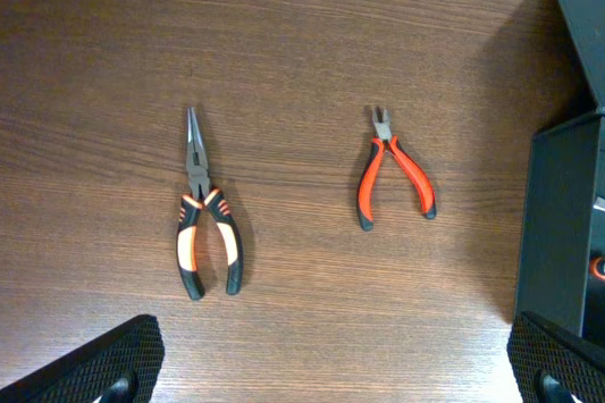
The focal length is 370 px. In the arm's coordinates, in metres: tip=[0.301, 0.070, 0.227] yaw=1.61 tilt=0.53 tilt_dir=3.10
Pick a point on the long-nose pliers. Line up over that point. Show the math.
Long-nose pliers: at (207, 194)
Going straight down, the gripper lands at: (324, 258)
Offset right in the image ≈ -0.101 m
Offset up in the image ≈ 0.055 m
Image right, in the arm's axes = (cos(yaw), sin(yaw)) = (cos(1.61), sin(1.61)) = (-0.039, 0.999)
Image up, in the arm's axes = (-sin(yaw), cos(yaw)) = (-0.999, -0.039)
Move = offset right · image right + offset up · image up = -0.101 · (-0.039, 0.999) + 0.055 · (-0.999, -0.039) = (-0.051, -0.103) m
Target = tip + move = (0.301, 0.070) + (-0.051, -0.103) = (0.250, -0.033) m
Length of the move = √((-0.051)² + (-0.103)²) = 0.115 m
Lined up before moving (within 0.02 m)? 0.115 ≥ 0.02, so no
